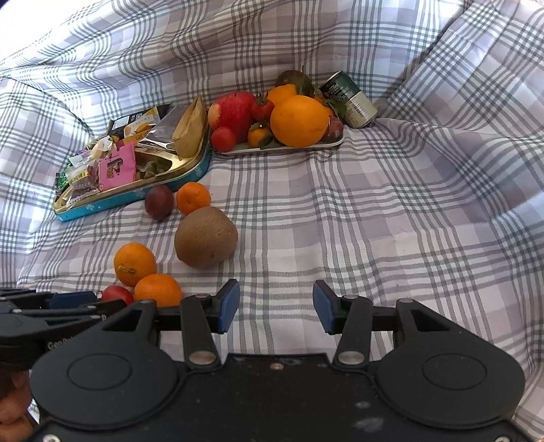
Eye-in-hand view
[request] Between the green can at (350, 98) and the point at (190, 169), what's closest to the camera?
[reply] point at (190, 169)
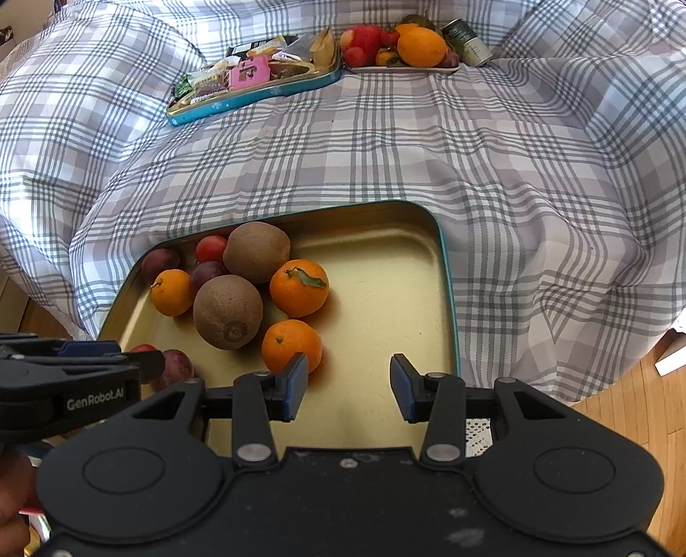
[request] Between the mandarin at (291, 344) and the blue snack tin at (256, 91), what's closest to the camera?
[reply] mandarin
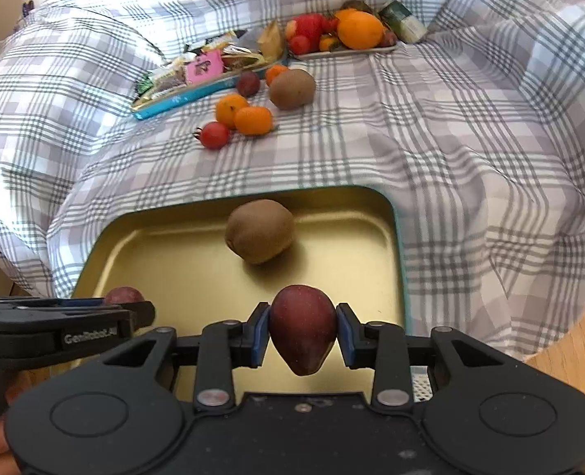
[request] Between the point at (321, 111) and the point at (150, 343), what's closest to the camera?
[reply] point at (150, 343)
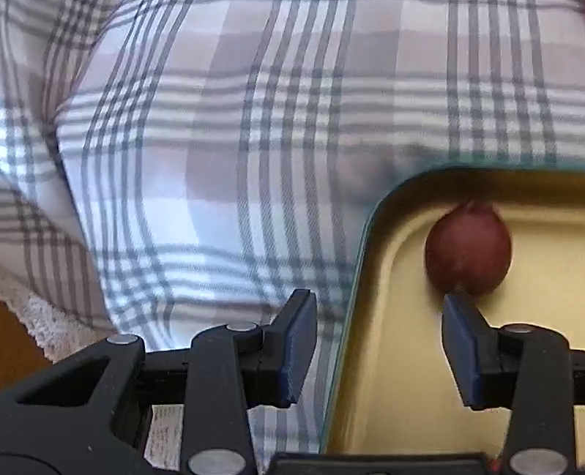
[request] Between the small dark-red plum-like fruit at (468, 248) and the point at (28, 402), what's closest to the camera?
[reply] point at (28, 402)
